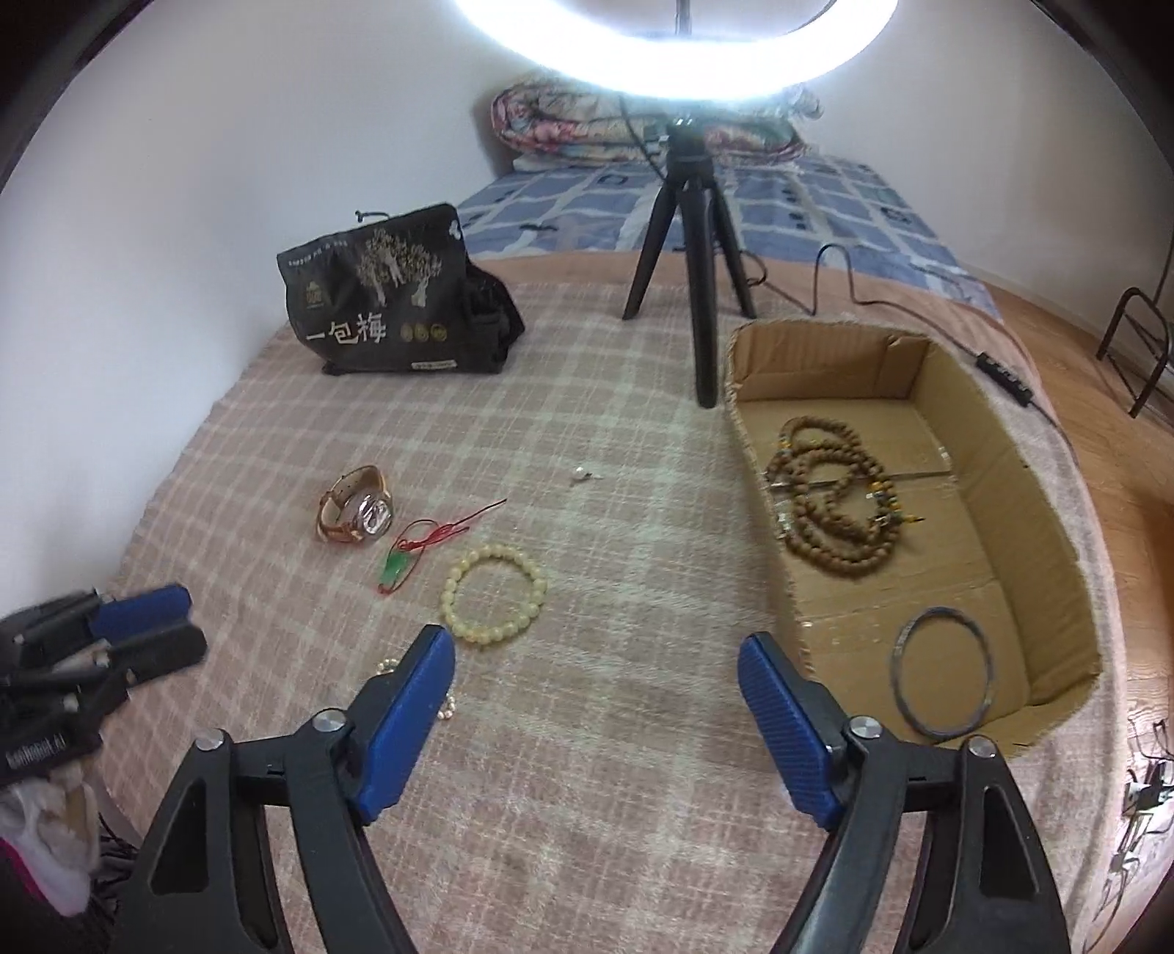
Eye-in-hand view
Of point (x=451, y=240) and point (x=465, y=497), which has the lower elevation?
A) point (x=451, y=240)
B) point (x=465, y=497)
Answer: B
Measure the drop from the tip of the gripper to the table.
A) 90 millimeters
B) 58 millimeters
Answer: A
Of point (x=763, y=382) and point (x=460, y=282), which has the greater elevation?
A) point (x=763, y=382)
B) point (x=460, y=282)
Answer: B
